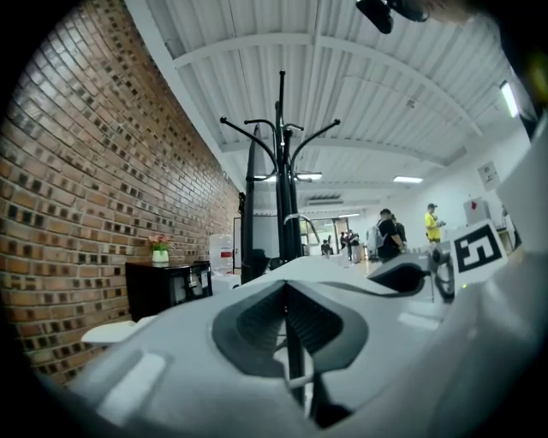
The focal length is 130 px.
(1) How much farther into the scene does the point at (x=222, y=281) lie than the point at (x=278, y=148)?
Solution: I'd say 0.628 meters.
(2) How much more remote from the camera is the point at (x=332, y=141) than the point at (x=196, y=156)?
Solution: Approximately 0.685 meters.
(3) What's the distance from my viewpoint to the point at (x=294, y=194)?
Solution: Its depth is about 0.331 meters.
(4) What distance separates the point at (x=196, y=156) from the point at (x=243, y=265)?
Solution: ~1.367 meters
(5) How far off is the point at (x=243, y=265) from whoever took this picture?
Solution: Close to 0.412 meters.
